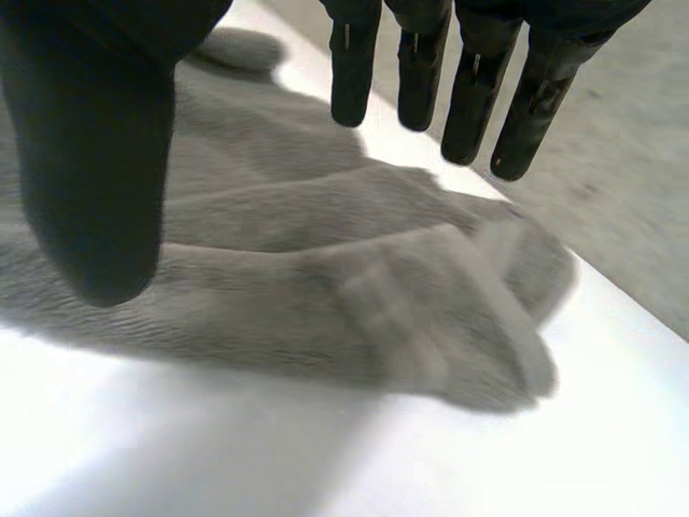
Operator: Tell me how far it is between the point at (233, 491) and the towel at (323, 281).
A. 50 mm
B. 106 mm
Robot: B.
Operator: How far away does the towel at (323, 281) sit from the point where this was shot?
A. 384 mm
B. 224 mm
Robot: B.
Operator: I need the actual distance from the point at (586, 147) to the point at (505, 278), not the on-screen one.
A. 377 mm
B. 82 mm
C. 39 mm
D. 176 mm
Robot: A.
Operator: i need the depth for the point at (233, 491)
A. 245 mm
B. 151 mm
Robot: B.
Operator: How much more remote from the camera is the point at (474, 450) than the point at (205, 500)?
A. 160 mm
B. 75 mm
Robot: B.
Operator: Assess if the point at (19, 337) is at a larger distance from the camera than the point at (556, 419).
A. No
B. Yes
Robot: A.
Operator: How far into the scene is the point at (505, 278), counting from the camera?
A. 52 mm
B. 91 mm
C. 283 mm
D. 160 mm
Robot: C.
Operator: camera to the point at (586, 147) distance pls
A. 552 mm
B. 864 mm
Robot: A.
